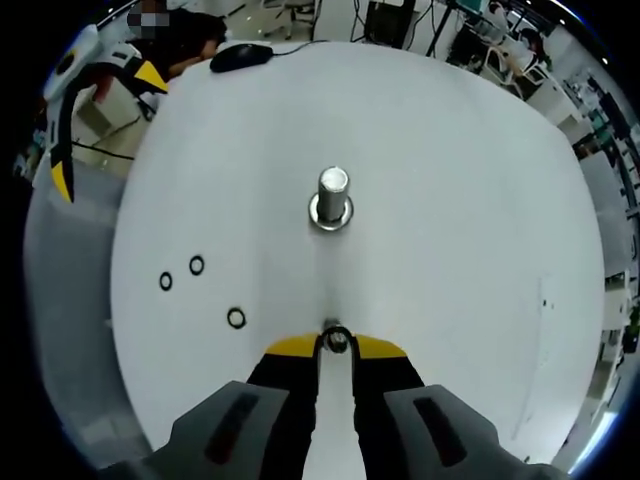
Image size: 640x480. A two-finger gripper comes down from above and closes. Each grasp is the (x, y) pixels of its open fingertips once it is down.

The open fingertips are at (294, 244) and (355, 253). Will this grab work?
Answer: No

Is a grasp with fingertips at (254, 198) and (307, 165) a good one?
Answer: No

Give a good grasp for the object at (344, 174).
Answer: [[302, 195], [360, 202]]

